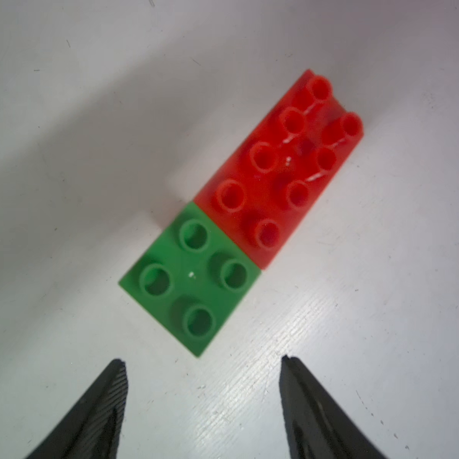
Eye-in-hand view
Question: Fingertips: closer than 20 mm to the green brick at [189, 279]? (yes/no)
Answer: No.

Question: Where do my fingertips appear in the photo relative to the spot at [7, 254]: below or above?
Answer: Below.

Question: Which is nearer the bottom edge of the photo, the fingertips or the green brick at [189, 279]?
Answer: The fingertips.

